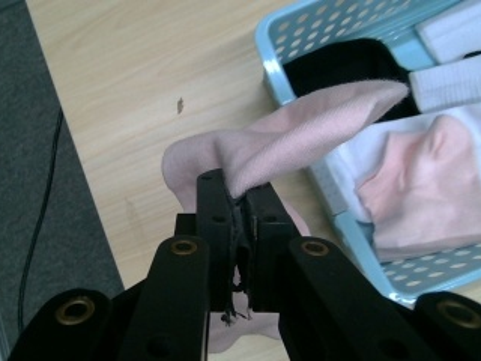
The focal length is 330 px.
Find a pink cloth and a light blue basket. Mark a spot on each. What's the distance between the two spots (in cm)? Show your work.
Pink cloth: pixel (423, 197), depth ~ 24.5 cm
Light blue basket: pixel (313, 24), depth ~ 25.6 cm
Offset in the image plane ~ 15.7 cm
Depth offset = 25.6 - 24.5 = 1.1 cm
Distance = sqrt(offset in the image plane**2 + depth offset**2) = sqrt(15.7**2 + 1.1**2) = 15.7 cm
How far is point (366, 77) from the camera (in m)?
0.29
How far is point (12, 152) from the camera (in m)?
1.02
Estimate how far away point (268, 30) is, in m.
0.23
